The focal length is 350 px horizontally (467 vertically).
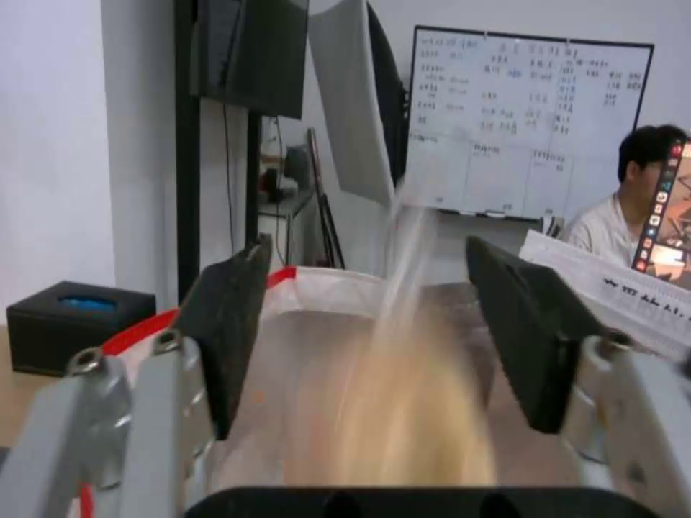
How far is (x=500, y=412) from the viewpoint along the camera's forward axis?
317 mm

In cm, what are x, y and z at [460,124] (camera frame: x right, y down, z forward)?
(81.4, -72.6, 249.7)

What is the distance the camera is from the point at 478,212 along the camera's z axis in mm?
2599

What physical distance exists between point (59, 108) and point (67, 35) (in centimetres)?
10.1

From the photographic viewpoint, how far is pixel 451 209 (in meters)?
2.601

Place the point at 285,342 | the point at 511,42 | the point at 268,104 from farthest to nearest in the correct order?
the point at 511,42 → the point at 268,104 → the point at 285,342

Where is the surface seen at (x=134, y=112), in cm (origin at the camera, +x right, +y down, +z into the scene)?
(-44.4, -23.3, 73.1)

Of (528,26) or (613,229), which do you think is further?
(528,26)

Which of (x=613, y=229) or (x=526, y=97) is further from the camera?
(x=526, y=97)

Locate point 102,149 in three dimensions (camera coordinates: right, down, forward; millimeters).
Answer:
(-469, -160, 668)

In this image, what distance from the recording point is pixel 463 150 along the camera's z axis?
2534mm

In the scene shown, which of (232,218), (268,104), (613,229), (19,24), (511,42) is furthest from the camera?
(511,42)

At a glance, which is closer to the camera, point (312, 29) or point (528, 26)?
point (312, 29)

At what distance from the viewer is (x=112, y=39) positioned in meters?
0.655

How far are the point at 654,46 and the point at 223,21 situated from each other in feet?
10.225

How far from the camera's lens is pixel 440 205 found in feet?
8.573

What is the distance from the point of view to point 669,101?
99.58 inches

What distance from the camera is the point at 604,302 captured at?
0.709 ft

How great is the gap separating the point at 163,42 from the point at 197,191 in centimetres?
26.2

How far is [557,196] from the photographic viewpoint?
2.578m

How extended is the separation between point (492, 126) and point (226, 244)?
2034 millimetres

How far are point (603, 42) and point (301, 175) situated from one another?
85.78 inches

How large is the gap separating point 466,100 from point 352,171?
1163 millimetres
